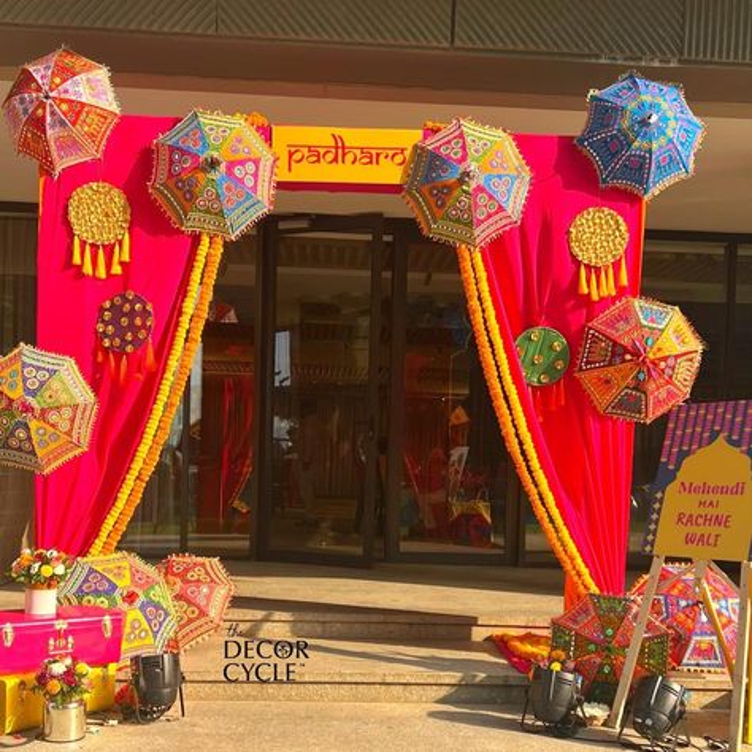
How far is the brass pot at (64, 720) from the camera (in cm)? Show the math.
Edge pixels: (43, 722), (85, 722)
True size ≈ 19.0 cm
Apparent size = 85 − 43 = 42 px
Focal length ≈ 1040 px
Depth = focal length × true size ÷ apparent size = 1040 × 19.0 ÷ 42 = 470.5 cm
